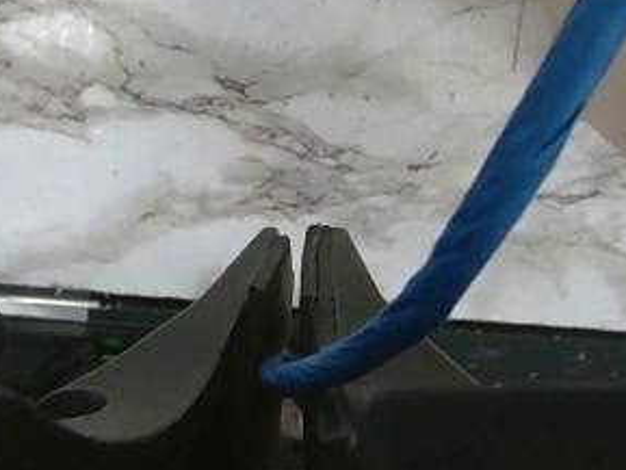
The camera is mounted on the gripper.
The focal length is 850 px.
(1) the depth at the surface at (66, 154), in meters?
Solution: 0.34 meters
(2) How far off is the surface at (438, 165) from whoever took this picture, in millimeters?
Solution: 363 millimeters
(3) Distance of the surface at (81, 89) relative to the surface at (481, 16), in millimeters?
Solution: 162 millimeters
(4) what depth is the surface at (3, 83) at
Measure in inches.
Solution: 13 inches
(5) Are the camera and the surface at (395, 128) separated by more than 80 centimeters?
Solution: no
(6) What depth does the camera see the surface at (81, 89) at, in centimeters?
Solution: 33 centimeters
